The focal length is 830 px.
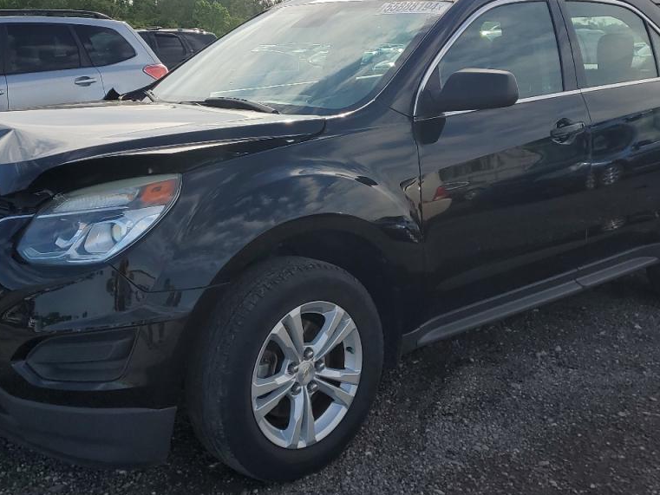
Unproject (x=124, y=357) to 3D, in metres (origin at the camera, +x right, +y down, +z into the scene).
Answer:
(-0.63, 0.34, 2.52)

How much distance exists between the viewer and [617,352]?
14.1 feet

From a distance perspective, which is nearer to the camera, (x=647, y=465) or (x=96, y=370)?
(x=96, y=370)

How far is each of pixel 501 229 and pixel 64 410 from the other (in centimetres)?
193

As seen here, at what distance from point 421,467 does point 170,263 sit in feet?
4.23

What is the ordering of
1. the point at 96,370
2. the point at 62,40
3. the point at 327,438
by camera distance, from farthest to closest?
the point at 62,40 > the point at 327,438 > the point at 96,370

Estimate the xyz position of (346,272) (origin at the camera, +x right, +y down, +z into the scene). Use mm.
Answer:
(58, 90, 2993)

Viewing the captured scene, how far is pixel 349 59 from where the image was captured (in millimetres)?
3496

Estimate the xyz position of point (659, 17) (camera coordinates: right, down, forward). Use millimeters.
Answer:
(1824, -1275, 4599)

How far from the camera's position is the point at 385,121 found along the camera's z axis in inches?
124

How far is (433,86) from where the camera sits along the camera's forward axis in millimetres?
3333

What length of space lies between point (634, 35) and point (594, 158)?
0.94 meters

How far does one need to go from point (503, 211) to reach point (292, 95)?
102 centimetres

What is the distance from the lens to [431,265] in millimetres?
3294

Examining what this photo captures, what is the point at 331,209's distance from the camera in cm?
289

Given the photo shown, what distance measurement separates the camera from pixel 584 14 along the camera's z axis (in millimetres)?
4133

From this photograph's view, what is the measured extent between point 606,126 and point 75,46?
5.91 metres

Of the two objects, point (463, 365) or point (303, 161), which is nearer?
point (303, 161)

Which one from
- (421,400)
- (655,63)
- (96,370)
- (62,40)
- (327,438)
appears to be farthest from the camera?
(62,40)

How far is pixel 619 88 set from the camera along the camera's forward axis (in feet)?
13.6

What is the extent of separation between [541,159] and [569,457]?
1.27 metres

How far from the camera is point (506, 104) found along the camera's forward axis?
10.7ft

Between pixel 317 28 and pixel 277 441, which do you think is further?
pixel 317 28
